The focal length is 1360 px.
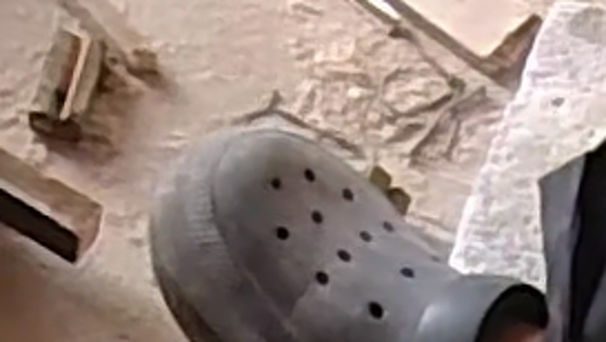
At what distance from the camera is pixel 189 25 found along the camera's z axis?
2.679 feet

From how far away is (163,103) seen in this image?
0.784 meters

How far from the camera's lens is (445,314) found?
581mm

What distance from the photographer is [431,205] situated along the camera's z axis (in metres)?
0.765

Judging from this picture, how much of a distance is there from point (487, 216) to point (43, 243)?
0.223 m

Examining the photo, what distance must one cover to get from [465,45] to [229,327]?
0.306 meters

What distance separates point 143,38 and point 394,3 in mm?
161

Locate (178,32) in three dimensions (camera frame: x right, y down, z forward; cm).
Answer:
(-7.5, -8.3, 81.1)

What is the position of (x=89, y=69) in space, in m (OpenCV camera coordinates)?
(-0.122, -0.058, 0.773)

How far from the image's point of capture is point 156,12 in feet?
2.682

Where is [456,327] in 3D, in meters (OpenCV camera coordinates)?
(0.064, 0.065, 0.577)

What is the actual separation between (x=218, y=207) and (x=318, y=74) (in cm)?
23.2

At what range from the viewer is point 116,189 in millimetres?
740

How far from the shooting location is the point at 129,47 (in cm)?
78.5

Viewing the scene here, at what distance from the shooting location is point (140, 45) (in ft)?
2.582

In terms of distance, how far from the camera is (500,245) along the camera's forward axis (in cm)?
67.1

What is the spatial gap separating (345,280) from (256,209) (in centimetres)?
4.9

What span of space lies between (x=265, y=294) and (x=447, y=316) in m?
0.077
